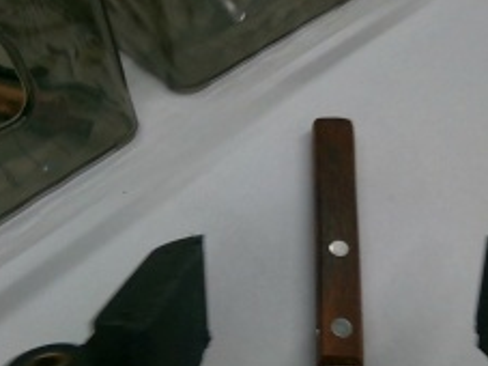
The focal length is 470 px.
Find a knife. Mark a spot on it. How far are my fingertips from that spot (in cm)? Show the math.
Where the fingertips would meet: at (345, 265), depth ≈ 11.2 cm
Knife: at (338, 319), depth ≈ 13.5 cm
Ahead = object depth - fingertip depth = 13.5 - 11.2 = 2.3 cm
Right of the fingertips ≈ 0.0 cm
Down from the fingertips ≈ 1.7 cm
Total distance = √(ahead² + right² + down²) = √(2.3² + 0.0² + 1.7²) = 2.9 cm
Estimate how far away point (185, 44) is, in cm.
18.1
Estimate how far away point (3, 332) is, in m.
0.138
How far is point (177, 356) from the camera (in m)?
0.079
